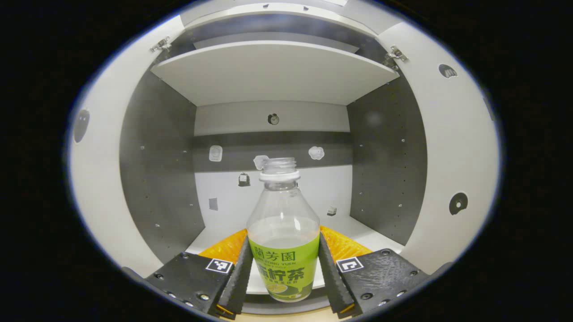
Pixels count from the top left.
Operator: depth of the shelf at (273, 76)
I need it in m.
Robot: roughly 0.246 m
Operator: Of the point at (241, 257) and the point at (259, 81), which sits deeper in the scene?
Robot: the point at (259, 81)
Operator: What distance separates the point at (224, 254) from the camera, in m?
Robot: roughly 0.080 m
Operator: Along the viewing direction, how far away is the point at (344, 227), in m?
Robot: roughly 0.356 m
Operator: Camera-to-point at (191, 188) range, in m?
Robot: roughly 0.320 m
Operator: Camera distance of the point at (379, 177), in m?
Robot: roughly 0.301 m
